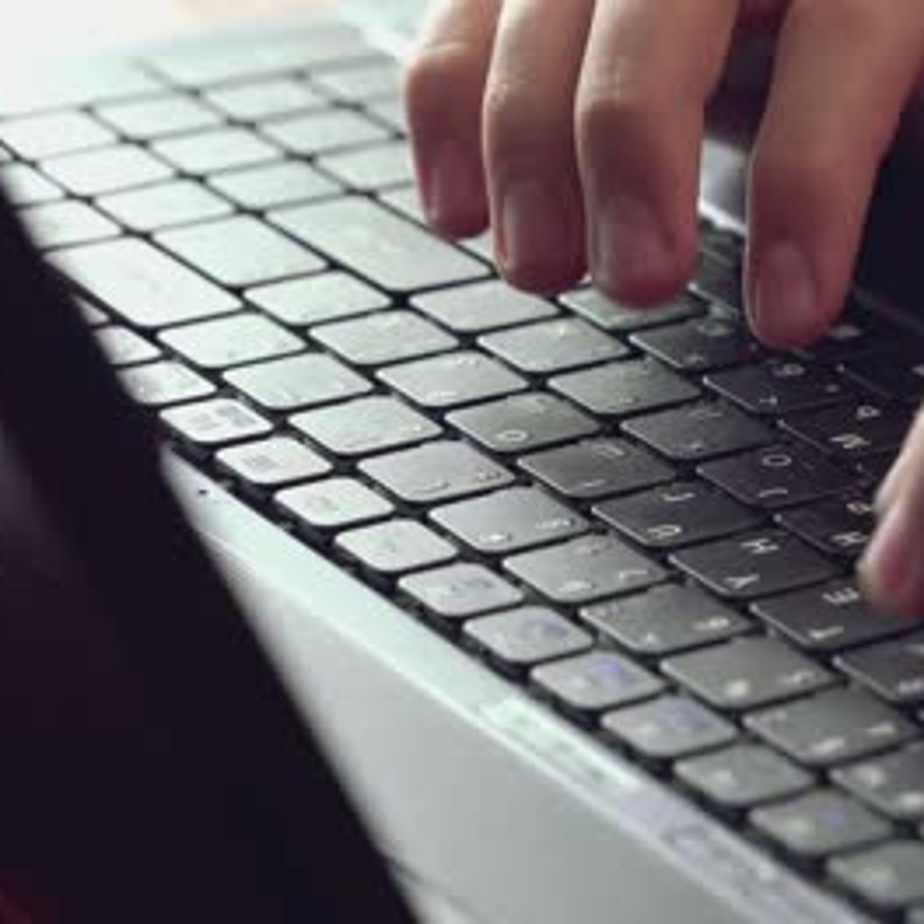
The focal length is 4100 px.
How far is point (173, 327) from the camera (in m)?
0.60
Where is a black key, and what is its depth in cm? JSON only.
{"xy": [379, 246], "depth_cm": 63.5}
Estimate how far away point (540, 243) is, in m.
0.58
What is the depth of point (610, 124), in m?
0.57
